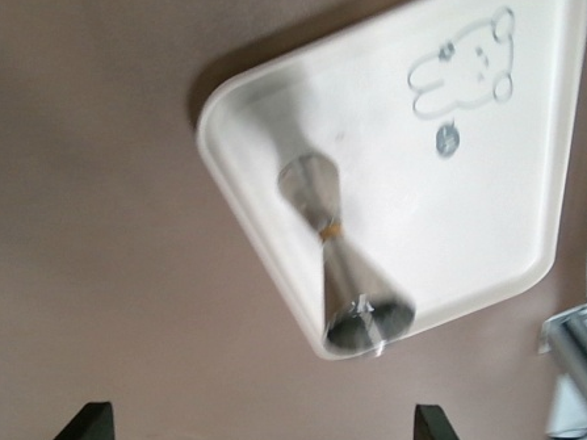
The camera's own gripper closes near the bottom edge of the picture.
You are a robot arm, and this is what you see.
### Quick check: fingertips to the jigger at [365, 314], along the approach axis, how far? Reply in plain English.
The axial distance from the jaws to the jigger is 78 mm.

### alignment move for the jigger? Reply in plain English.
For the TCP to aim directly at the jigger, the required in-plane correction is 43 mm to the right and 21 mm up.

